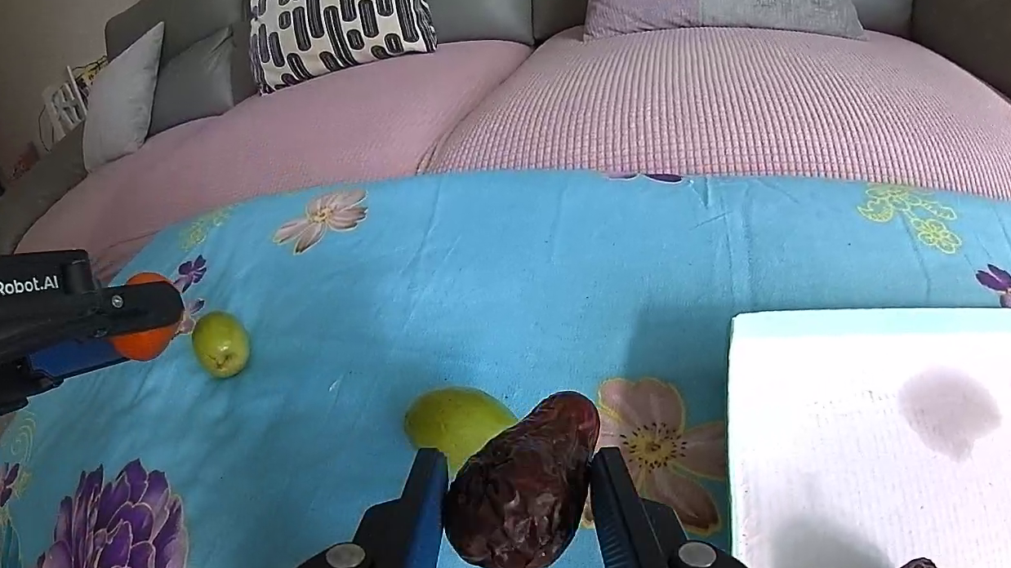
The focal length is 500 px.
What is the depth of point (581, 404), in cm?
13.7
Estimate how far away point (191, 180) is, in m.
0.608
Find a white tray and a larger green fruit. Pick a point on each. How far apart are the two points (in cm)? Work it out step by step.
White tray: at (876, 414), depth ~ 17.1 cm
Larger green fruit: at (455, 422), depth ~ 19.0 cm
Difference in the image plane ~ 17.8 cm
Depth difference = 19.0 - 17.1 = 1.9 cm
Distance = sqrt(difference in the image plane**2 + depth difference**2) = sqrt(17.8**2 + 1.9**2) = 17.9 cm
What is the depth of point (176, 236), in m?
0.442
